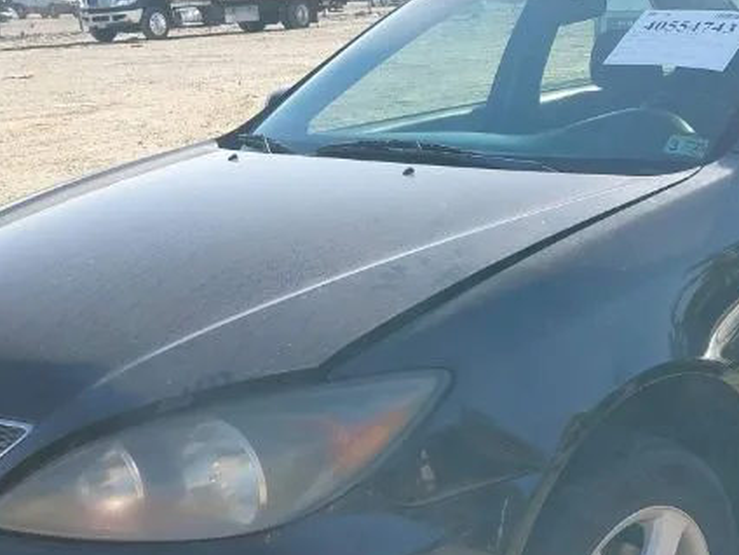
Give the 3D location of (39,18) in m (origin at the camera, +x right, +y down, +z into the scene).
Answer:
(-13.42, -10.55, 49.73)

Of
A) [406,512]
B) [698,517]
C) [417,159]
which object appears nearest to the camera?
[406,512]

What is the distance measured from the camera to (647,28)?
2.93 metres

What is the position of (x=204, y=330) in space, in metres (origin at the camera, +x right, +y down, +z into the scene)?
(-0.27, 0.09, 1.94)

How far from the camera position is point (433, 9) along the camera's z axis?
3.57 m

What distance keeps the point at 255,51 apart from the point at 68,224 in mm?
21807

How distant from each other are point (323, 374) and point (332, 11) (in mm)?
37584

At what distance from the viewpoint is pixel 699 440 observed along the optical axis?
2320mm

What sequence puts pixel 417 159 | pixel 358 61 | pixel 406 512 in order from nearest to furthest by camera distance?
pixel 406 512, pixel 417 159, pixel 358 61

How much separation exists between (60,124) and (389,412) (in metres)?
11.8

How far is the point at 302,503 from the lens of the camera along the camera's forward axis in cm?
171

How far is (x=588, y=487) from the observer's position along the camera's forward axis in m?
1.96

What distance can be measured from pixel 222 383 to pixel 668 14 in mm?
1696

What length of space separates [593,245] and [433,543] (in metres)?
0.67

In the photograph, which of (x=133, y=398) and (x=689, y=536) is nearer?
(x=133, y=398)

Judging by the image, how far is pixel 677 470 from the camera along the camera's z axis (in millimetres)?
2113

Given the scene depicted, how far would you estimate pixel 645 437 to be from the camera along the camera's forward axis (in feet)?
6.95

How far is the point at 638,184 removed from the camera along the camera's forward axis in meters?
2.35

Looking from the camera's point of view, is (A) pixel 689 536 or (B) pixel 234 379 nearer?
(B) pixel 234 379

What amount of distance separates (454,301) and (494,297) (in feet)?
0.24

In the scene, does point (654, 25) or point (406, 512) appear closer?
point (406, 512)

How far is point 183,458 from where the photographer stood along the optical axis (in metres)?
1.76

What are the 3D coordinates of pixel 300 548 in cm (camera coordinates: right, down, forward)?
(-10, 40, 168)
